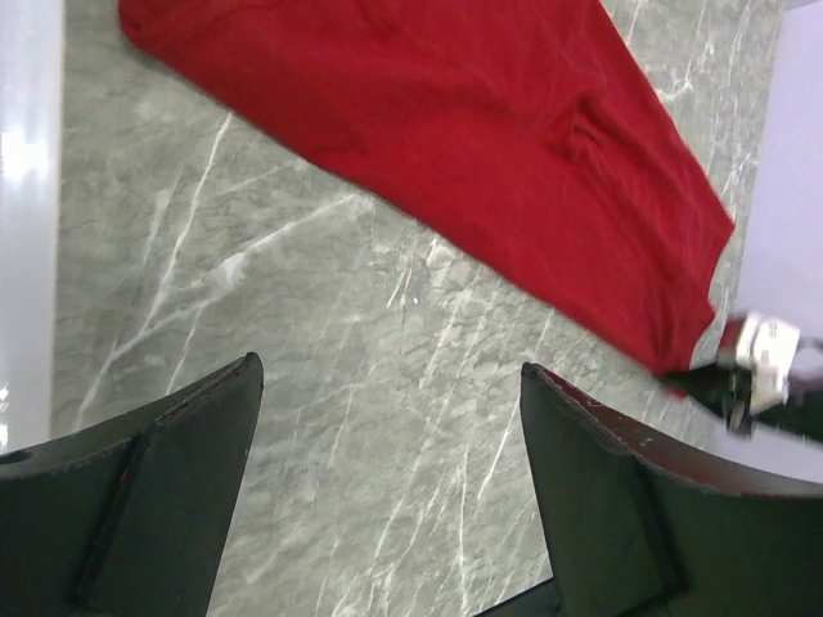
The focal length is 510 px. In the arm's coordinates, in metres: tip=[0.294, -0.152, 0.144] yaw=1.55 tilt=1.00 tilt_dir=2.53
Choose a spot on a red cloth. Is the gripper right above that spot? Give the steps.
Red cloth: pixel (509, 122)
Going straight down, the gripper lands at: (223, 323)
Offset right in the picture ≈ 0.191 m
Offset up in the picture ≈ 0.125 m
Picture right, in the arm's axes = (cos(yaw), sin(yaw)) = (cos(1.55), sin(1.55)) = (0.021, 1.000)
Picture up, in the arm's axes = (-sin(yaw), cos(yaw)) = (-1.000, 0.021)
Move = offset right × picture right + offset up × picture up = 0.191 × (0.021, 1.000) + 0.125 × (-1.000, 0.021) = (-0.121, 0.194) m
Goal = tip + move = (0.294, -0.152) + (-0.121, 0.194) = (0.173, 0.042) m
Distance to move = √((-0.121)² + 0.194²) = 0.229 m
Lined up (within 0.02 m)? 0.229 ≥ 0.02, so no
